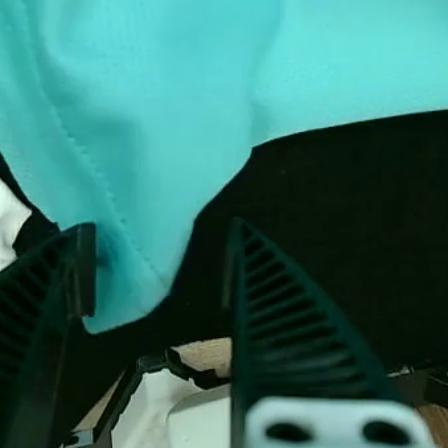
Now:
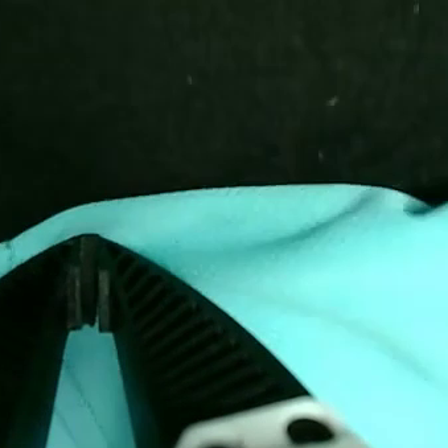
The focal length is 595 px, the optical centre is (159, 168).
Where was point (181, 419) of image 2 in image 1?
on the gripper
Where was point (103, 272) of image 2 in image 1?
on the gripper
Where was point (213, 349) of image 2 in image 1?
on the gripper
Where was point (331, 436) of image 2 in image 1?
on the gripper
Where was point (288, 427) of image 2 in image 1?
on the gripper
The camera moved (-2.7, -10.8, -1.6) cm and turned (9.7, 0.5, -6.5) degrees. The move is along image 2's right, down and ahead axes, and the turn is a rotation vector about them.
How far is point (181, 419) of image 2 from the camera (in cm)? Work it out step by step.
In image 1: it moves with the camera, so can't triangulate
Depth ≈ 8.2 cm
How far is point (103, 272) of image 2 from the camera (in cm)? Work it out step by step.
In image 1: it moves with the camera, so can't triangulate
Depth ≈ 11.5 cm
